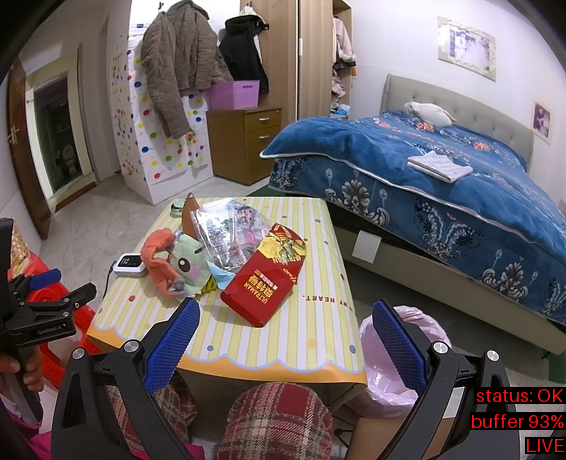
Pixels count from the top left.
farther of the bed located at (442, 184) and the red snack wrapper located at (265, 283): bed
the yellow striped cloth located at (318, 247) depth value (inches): 17.8
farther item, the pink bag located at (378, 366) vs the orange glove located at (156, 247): pink bag
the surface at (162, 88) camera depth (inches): 37.9
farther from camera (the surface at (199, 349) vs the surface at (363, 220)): surface at (363, 220)
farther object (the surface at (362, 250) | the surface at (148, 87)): surface at (148, 87)
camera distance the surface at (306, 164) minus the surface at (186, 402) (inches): 16.1
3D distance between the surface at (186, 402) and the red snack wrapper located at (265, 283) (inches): 10.7
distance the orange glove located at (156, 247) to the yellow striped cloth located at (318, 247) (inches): 12.3
